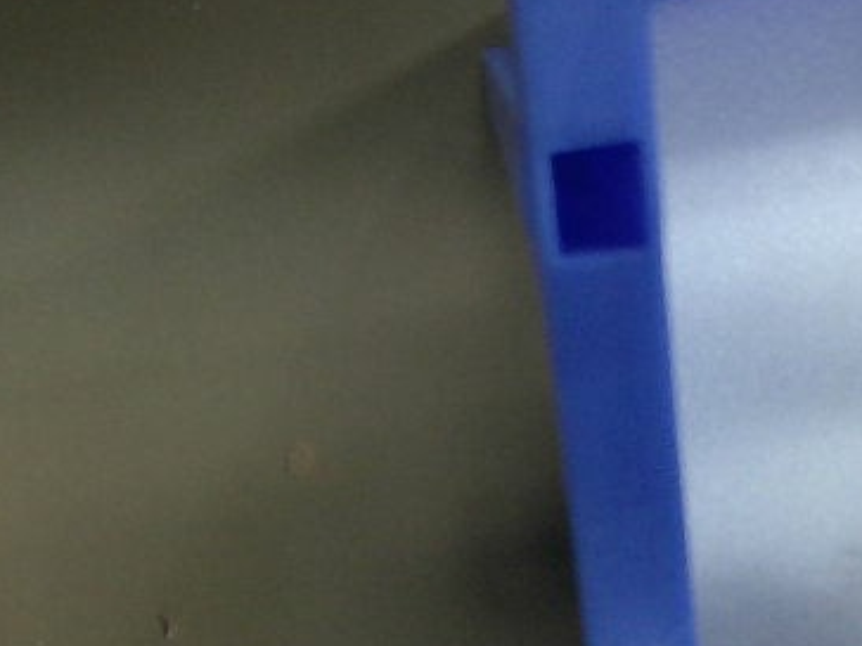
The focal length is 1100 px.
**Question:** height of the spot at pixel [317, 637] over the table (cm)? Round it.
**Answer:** 0 cm

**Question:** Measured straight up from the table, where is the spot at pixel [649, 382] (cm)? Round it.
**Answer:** 13 cm

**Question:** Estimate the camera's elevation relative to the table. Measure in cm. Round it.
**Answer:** 24 cm

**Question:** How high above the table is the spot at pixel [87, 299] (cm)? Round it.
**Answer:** 0 cm

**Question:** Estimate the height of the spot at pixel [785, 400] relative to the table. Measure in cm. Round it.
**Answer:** 2 cm

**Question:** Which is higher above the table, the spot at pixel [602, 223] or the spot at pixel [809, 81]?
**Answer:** the spot at pixel [602, 223]

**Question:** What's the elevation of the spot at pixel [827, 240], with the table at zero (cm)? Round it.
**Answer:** 2 cm

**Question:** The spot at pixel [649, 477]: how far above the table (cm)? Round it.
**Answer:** 13 cm

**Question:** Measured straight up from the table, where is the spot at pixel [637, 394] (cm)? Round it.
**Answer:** 13 cm

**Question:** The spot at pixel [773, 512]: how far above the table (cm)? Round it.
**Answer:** 2 cm

